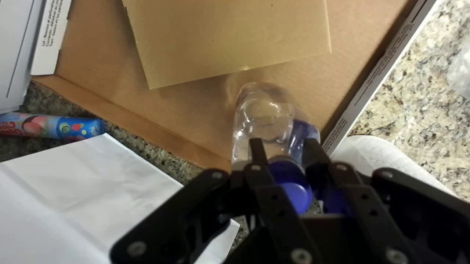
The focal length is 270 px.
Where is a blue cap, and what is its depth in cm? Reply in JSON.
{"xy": [288, 174], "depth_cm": 14.7}
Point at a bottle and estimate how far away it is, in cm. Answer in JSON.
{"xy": [271, 120], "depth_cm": 19.6}
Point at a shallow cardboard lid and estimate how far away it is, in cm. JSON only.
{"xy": [180, 114], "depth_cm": 38.9}
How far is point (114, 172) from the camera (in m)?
0.323
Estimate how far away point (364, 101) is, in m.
0.330
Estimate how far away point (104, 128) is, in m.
0.411
